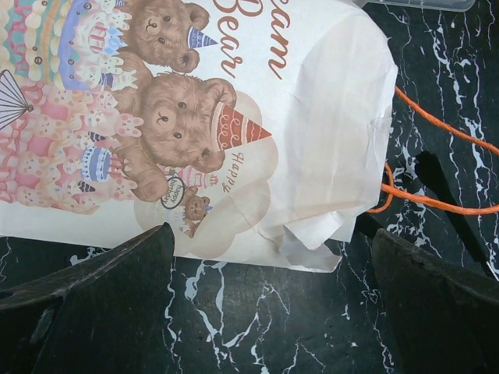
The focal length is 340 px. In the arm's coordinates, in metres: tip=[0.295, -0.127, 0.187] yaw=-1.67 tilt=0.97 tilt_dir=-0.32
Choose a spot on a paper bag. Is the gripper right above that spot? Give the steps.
Paper bag: at (184, 132)
Where the gripper would land: (241, 226)
Gap right in the image: about -0.037 m
Gap up in the image: about 0.056 m
Image right, in the arm's axes = (cos(yaw), sin(yaw)) = (cos(-1.67), sin(-1.67)) = (-0.099, -0.995)
Image up, in the arm's axes = (-sin(yaw), cos(yaw)) = (0.995, -0.099)
Move = gap right * image right + gap up * image up = -0.037 * (-0.099, -0.995) + 0.056 * (0.995, -0.099) = (0.059, 0.031) m
New position = tip + move = (0.295, -0.127) + (0.059, 0.031) = (0.354, -0.096) m
Distance to move = sqrt(0.059^2 + 0.031^2) = 0.067 m
Lined up (within 0.02 m)? 0.067 >= 0.02, so no
